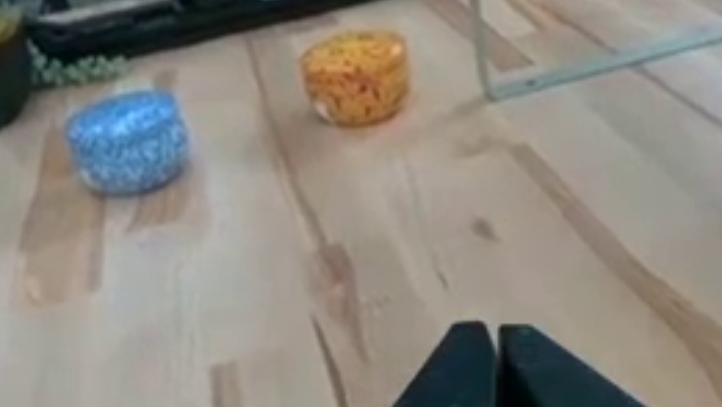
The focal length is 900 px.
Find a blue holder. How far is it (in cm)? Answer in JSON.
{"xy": [125, 131], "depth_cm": 46.9}
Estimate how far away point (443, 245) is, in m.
0.397
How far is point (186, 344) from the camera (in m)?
0.362
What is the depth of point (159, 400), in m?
0.335
